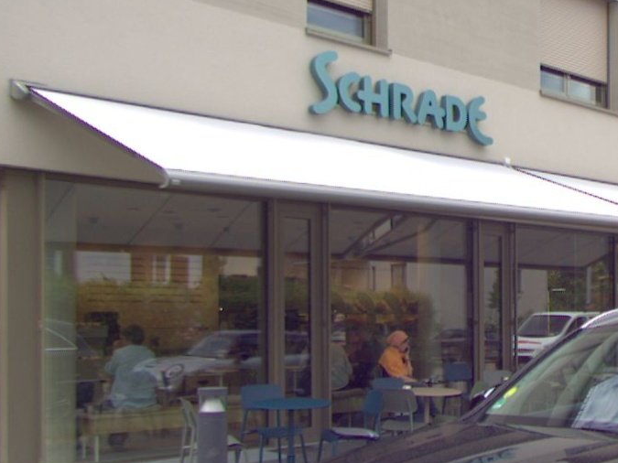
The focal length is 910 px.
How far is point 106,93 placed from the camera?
916cm

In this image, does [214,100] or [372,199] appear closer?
[372,199]

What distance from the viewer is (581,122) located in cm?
1303

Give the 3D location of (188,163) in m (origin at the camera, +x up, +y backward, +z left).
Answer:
(0.44, -6.60, 0.78)

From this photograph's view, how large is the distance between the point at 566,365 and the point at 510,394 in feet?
0.99

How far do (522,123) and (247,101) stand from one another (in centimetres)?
421

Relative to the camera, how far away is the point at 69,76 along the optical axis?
8.97 meters

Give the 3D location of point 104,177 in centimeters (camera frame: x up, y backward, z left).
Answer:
(46, -928, 186)

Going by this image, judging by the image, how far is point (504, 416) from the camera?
4010 millimetres

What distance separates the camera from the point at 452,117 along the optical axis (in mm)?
11389

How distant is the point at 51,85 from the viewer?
28.5ft

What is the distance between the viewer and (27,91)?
8463mm

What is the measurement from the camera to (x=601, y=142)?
13.3 metres

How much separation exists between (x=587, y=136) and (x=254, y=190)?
7971mm

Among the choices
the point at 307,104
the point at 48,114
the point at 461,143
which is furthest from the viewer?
the point at 461,143

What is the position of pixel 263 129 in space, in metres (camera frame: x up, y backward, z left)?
(0.93, -9.07, 0.38)

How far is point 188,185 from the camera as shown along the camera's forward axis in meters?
6.36

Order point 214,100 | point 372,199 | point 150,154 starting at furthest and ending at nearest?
point 214,100 → point 372,199 → point 150,154

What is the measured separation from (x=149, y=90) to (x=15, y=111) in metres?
1.27

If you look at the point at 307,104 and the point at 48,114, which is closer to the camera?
the point at 48,114

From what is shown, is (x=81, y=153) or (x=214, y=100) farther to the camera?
(x=214, y=100)

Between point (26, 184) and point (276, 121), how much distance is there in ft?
8.43

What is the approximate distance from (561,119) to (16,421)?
26.5 ft
